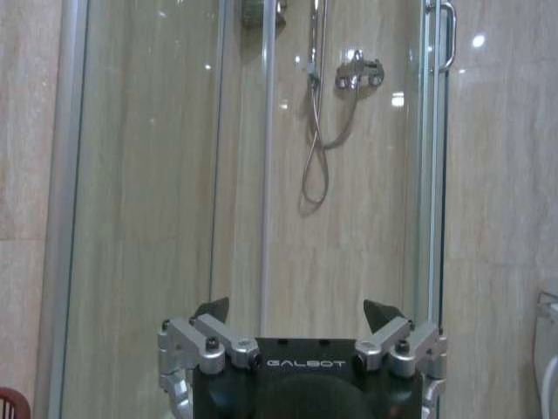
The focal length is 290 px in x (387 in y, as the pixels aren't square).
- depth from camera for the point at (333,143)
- 131.3 cm
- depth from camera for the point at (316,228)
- 130.6 cm
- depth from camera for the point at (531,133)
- 110.6 cm
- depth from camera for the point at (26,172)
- 58.7 cm
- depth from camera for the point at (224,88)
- 128.8 cm
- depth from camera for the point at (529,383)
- 104.0 cm
